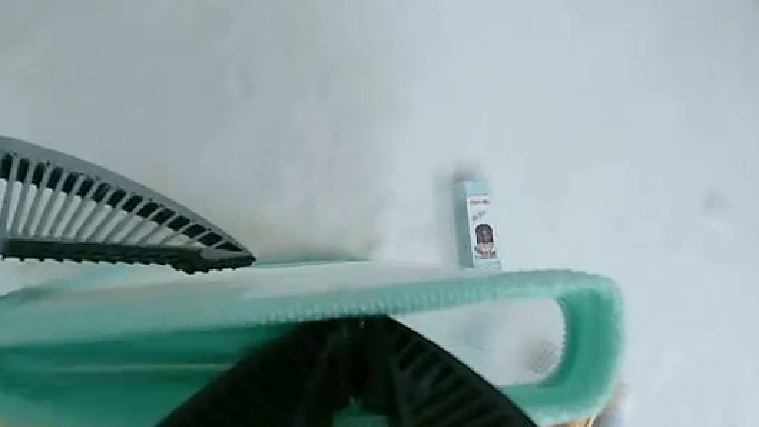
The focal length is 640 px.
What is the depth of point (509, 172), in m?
0.325
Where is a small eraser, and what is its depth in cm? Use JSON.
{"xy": [477, 240], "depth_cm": 31.9}
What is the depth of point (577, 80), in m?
0.336
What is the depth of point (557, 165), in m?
0.331
